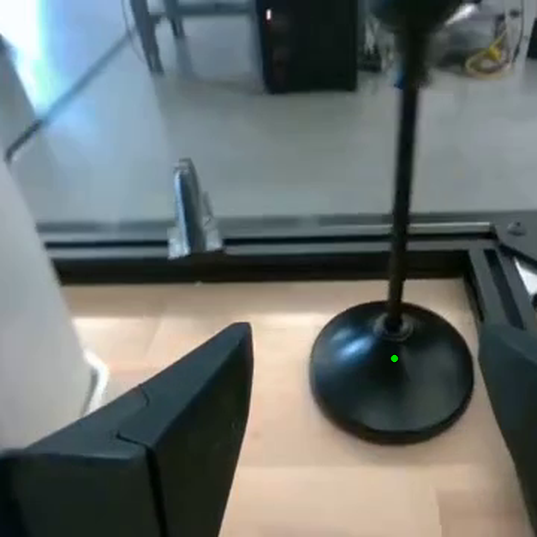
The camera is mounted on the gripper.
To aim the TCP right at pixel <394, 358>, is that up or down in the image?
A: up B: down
B
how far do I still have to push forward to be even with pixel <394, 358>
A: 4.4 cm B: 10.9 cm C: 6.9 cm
C
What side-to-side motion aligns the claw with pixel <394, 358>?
right: 1.4 cm
